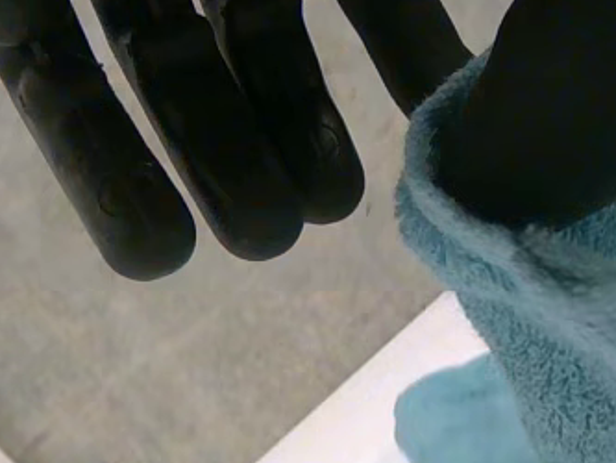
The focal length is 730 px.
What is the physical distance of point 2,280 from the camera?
1.938 feet

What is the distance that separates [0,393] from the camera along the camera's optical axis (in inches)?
23.33

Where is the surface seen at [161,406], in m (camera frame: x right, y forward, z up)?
(-0.122, 0.607, -0.147)

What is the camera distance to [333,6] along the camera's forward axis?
0.613 m

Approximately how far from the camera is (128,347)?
1.977 ft

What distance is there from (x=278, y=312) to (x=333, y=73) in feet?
0.676

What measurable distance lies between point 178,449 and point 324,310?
0.170 meters

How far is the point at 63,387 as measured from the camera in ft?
1.962

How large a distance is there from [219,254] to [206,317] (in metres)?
0.054

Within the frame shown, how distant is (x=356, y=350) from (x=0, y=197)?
0.316m

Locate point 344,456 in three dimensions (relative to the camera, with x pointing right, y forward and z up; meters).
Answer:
(0.025, 0.481, -0.151)

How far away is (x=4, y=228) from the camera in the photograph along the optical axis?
0.590 metres

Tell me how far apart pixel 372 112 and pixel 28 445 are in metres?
0.397

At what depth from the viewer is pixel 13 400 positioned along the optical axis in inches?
23.37

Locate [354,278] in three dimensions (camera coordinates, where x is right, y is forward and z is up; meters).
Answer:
(0.040, 0.621, -0.041)

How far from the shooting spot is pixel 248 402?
0.615m

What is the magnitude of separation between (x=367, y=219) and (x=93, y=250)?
0.228 m

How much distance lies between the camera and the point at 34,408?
596mm
